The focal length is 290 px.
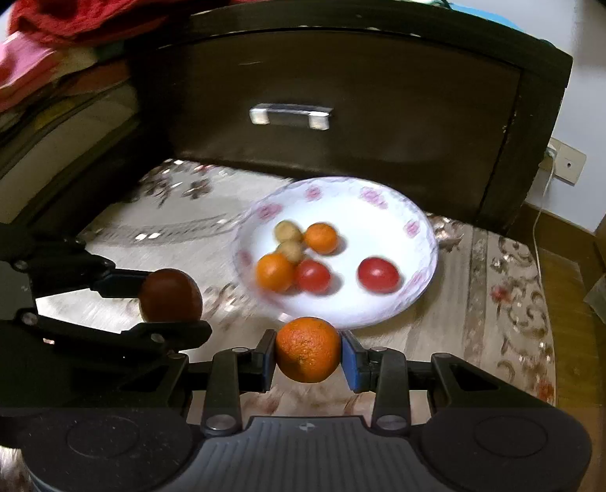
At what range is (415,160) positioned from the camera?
28.1 cm

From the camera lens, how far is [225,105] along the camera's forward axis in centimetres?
32.5

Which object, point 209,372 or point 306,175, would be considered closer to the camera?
point 209,372

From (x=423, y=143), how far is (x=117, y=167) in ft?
1.405

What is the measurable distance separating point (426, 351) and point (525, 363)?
0.094m

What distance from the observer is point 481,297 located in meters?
0.225

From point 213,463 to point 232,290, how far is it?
0.219 m

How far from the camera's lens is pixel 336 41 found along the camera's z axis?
0.225 metres

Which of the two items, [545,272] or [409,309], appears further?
[545,272]

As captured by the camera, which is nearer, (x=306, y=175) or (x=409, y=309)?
(x=409, y=309)

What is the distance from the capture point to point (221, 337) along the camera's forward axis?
0.724 ft

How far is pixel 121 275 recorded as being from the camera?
14.8 cm

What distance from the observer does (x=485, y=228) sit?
0.955ft

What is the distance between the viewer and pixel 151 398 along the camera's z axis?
0.058 meters

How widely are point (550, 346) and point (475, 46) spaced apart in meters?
0.271

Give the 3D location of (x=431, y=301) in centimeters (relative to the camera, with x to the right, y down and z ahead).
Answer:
(11.0, 4.6, 22.8)

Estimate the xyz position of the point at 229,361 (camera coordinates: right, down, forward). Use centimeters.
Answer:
(-2.3, 3.6, 8.5)

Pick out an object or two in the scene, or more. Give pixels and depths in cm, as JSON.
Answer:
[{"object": "floral cloth", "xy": [503, 304], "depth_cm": 21.6}, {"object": "dark drawer", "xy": [346, 108], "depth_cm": 27.4}, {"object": "plate", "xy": [421, 265], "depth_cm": 22.6}]
